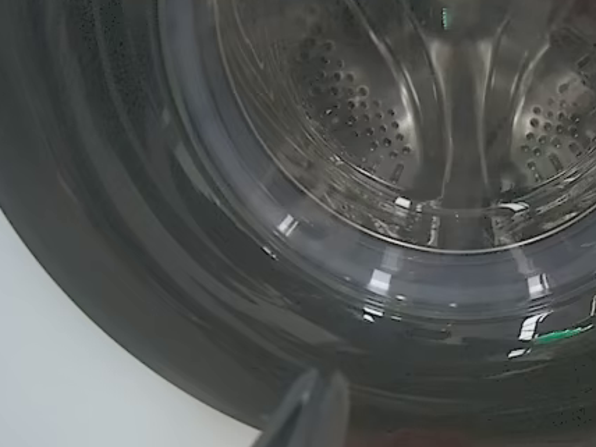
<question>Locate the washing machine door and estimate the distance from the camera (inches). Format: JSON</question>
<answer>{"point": [447, 60], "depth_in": 15.4}</answer>
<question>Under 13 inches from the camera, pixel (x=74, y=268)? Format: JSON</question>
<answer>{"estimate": false}</answer>
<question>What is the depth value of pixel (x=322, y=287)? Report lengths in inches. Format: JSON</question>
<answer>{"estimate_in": 17.0}</answer>
